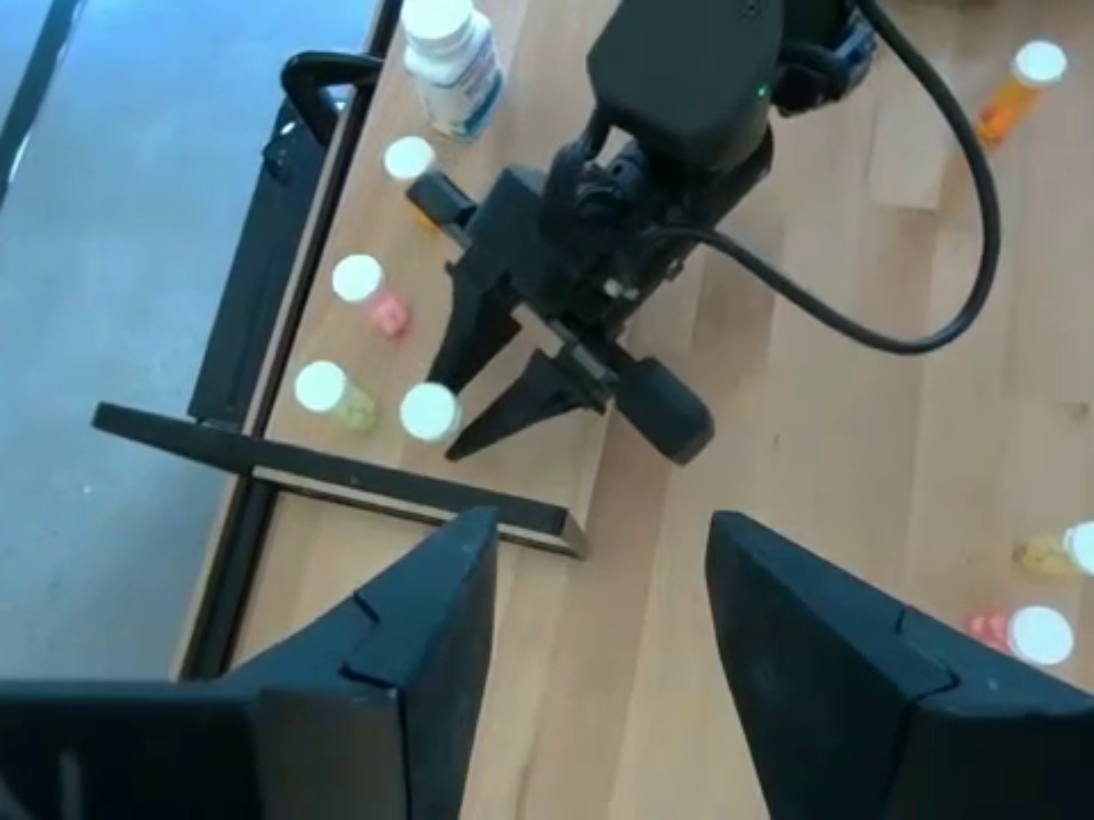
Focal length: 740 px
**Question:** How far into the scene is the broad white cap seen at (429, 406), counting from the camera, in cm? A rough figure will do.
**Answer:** 34 cm

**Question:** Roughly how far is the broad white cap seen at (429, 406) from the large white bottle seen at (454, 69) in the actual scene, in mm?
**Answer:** 203 mm

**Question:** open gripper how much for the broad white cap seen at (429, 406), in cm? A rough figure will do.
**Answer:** 3 cm

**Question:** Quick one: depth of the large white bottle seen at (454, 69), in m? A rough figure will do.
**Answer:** 0.41 m

